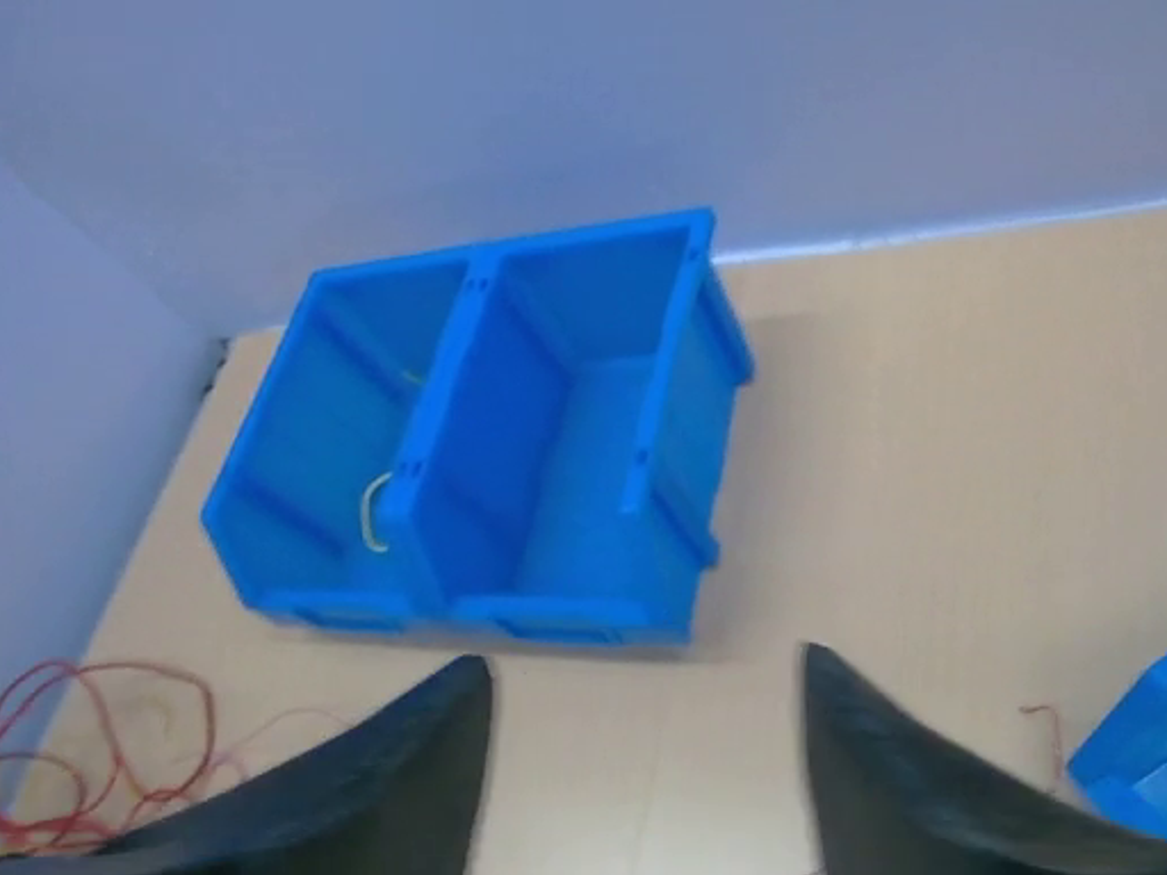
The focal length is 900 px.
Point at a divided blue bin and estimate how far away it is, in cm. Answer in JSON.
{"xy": [482, 445], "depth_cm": 52.8}
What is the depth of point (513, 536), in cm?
55.7
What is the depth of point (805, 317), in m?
0.609
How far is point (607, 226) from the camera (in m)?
0.539
